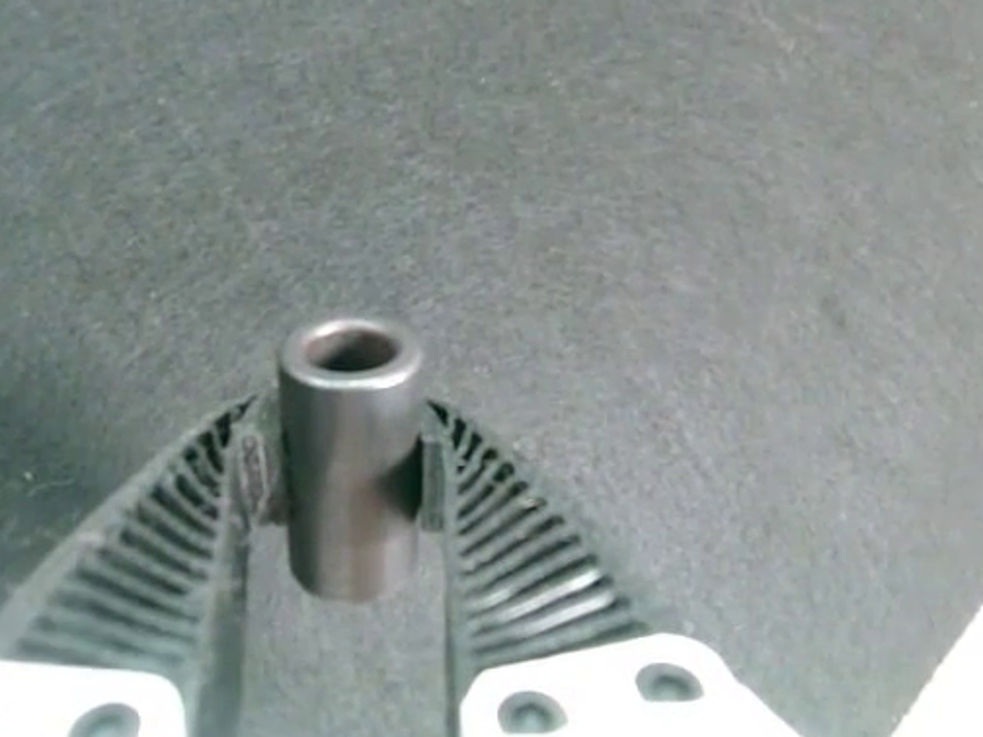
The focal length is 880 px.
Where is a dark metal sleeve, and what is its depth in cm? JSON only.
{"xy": [342, 474], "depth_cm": 11.9}
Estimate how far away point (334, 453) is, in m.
0.117
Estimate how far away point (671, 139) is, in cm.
22.9
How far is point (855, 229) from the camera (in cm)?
24.5
